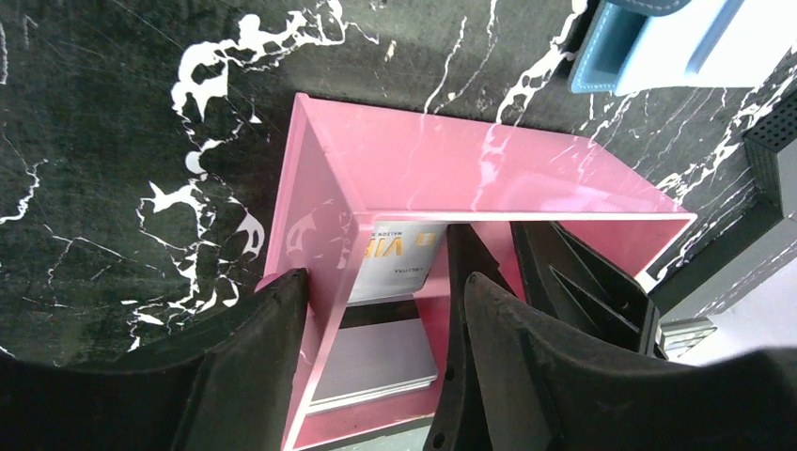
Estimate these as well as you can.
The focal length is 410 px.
**Question:** Tell me how far into the scene the card holder near <712, 46> sits, measured from the camera.
**Answer:** 0.200 m

**Question:** Is the card holder near <712, 46> on the left or right of the gripper as seen in the photo?
**Answer:** right

